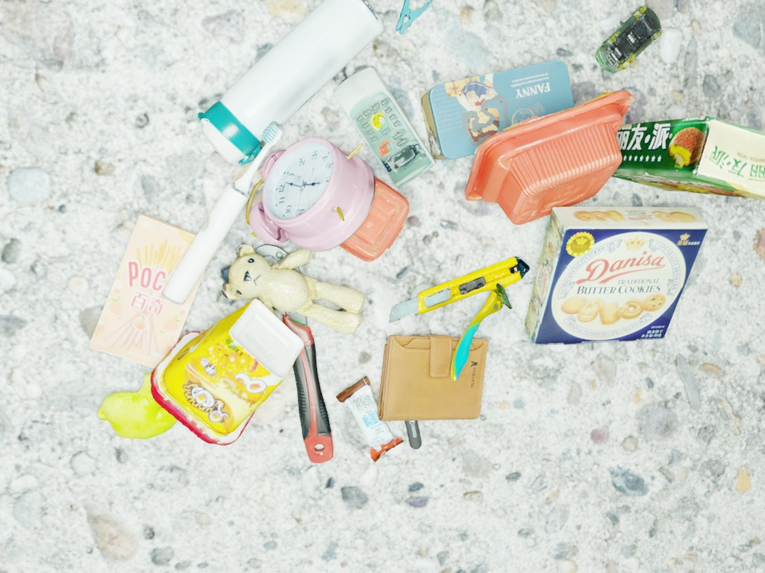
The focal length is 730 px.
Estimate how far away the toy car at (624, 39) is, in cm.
89.2
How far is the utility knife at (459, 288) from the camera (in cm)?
89.9
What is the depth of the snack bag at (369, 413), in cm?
89.0
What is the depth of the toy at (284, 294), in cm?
81.0
